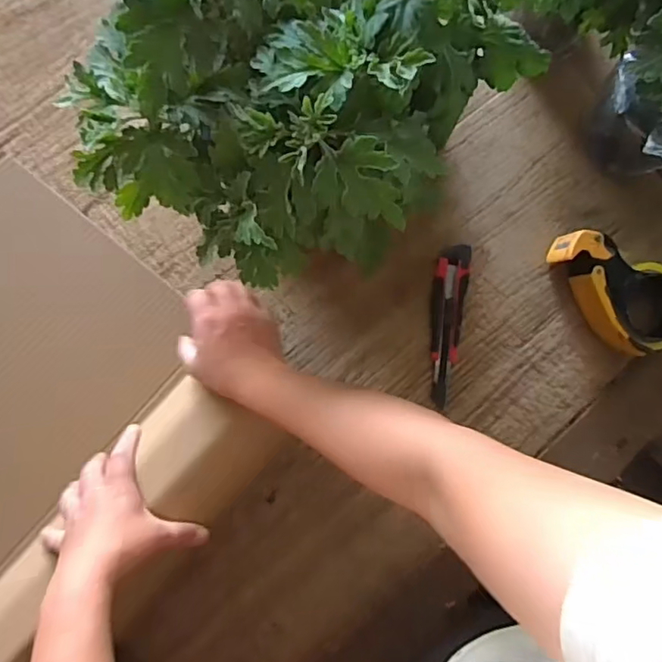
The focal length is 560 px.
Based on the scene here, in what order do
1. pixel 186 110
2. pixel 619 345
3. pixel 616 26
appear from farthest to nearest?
pixel 619 345, pixel 616 26, pixel 186 110

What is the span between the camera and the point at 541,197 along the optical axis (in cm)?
66.0

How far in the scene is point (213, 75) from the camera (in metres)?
0.388

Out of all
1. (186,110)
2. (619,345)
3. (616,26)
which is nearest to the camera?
(186,110)

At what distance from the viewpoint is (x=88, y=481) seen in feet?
1.782

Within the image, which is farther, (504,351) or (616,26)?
(504,351)

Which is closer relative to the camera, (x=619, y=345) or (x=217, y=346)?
(x=217, y=346)

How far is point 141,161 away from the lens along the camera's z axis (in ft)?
1.291

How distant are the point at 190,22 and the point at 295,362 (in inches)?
14.84

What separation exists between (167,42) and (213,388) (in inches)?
10.94

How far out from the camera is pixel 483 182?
2.154 feet

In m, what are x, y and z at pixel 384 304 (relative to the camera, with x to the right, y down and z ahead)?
(0.067, -0.033, 0.652)

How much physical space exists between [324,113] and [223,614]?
0.519m

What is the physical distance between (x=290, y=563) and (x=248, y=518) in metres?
0.068

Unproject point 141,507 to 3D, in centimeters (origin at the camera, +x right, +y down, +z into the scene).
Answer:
(-15.4, 14.6, 51.4)

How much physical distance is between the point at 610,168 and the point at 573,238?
0.458ft

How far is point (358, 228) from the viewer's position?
1.414 feet

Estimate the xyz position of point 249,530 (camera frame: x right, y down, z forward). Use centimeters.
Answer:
(-8.1, 21.2, 64.3)

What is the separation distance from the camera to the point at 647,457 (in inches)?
45.87

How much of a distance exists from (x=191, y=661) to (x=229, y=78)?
1.813ft

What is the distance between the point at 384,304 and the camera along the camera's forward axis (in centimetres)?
65.2

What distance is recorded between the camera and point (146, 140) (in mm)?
392
